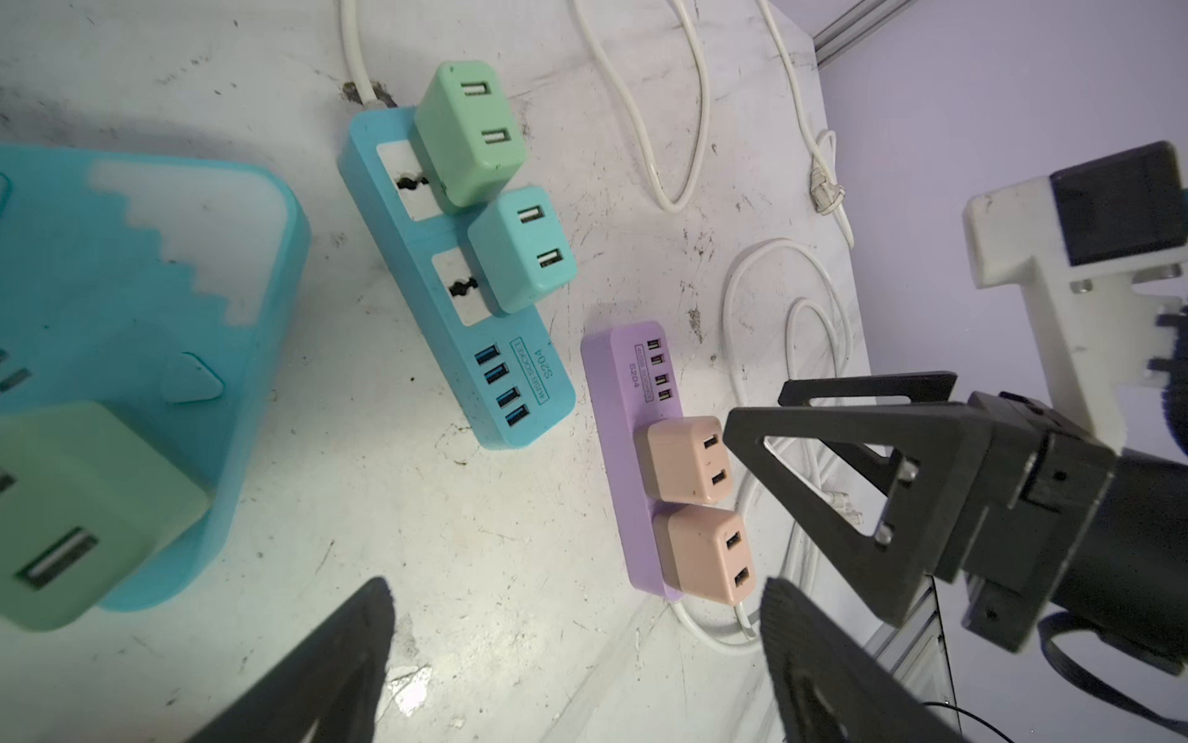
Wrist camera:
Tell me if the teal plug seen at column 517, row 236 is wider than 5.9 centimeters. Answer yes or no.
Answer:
No
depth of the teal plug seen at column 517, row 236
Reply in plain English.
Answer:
Approximately 16.7 centimeters.
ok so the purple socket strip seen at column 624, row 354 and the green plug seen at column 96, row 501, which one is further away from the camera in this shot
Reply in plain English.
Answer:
I think the purple socket strip.
